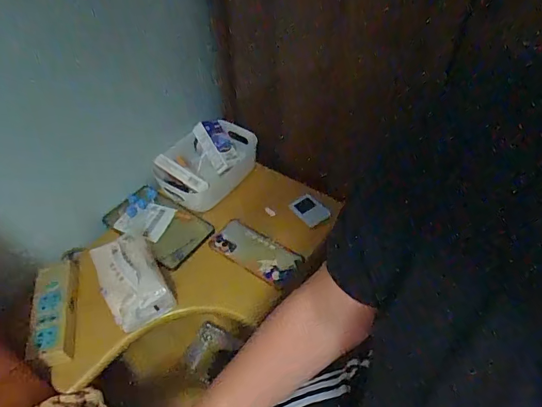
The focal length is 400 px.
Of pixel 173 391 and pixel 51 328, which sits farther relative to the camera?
pixel 173 391

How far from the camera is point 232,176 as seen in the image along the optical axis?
2.621ft

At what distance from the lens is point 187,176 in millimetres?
744

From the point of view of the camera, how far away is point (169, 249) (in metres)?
0.74

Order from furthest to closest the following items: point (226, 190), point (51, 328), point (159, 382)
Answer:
point (226, 190) → point (159, 382) → point (51, 328)

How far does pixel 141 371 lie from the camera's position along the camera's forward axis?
703 millimetres

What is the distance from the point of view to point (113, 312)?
0.63m

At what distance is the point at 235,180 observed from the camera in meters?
0.81

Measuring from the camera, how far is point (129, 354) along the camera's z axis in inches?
27.59

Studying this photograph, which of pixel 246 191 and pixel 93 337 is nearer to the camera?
pixel 93 337

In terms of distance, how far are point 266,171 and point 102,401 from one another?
507 millimetres

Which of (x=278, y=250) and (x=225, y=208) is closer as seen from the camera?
(x=278, y=250)

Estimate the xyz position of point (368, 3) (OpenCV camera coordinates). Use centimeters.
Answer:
(13.1, -26.7, 53.2)

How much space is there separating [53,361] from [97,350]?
61 mm

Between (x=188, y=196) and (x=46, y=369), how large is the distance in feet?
1.16

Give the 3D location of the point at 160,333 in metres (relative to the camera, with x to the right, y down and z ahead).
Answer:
(-0.202, 0.238, 0.726)

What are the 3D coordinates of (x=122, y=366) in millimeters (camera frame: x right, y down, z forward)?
(-258, 283, 693)

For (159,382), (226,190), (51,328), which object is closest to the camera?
(51,328)

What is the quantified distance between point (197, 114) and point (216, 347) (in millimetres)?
455

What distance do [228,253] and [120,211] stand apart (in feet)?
0.78

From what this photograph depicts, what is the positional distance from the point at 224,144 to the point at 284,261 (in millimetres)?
260

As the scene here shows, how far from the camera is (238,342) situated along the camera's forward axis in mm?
769

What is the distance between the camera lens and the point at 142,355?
0.71 m
